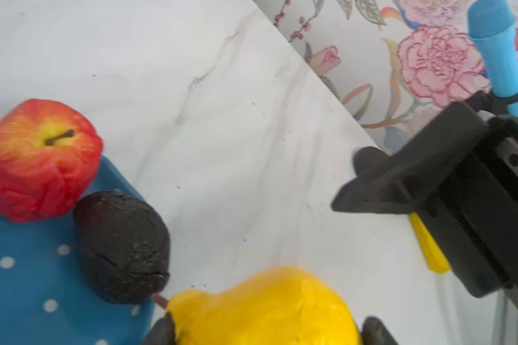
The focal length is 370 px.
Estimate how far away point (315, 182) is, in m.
0.492
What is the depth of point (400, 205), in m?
0.187
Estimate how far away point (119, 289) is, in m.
0.217
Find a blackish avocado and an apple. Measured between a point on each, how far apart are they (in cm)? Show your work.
Blackish avocado: at (123, 233), depth: about 22.9 cm
Apple: at (35, 158), depth: about 21.6 cm
Difference across the image: about 6.4 cm
Depth difference = 22.9 - 21.6 = 1.3 cm
Distance = sqrt(difference across the image^2 + depth difference^2) = sqrt(6.4^2 + 1.3^2) = 6.5 cm
